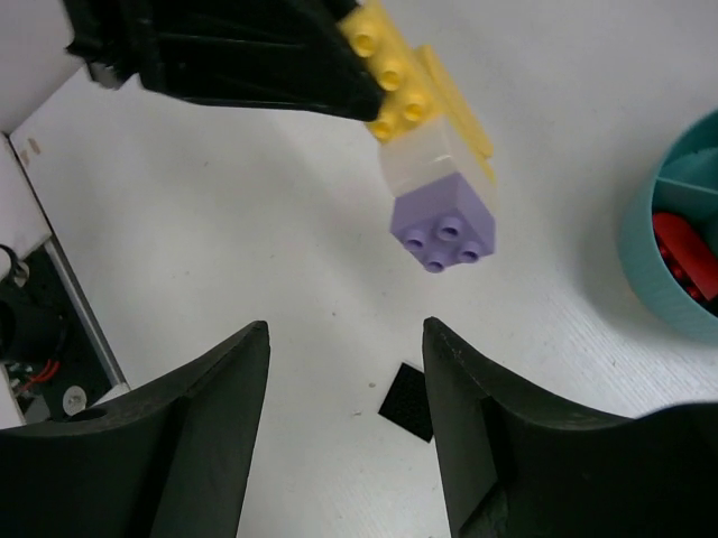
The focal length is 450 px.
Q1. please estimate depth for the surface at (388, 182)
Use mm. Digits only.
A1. 189

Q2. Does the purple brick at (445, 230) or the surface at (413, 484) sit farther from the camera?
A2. surface at (413, 484)

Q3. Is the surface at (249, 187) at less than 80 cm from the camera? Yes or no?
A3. Yes

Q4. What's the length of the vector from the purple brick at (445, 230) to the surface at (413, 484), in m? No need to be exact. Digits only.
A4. 0.26

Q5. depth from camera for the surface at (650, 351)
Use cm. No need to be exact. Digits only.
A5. 32

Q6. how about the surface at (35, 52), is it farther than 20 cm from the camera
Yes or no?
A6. Yes

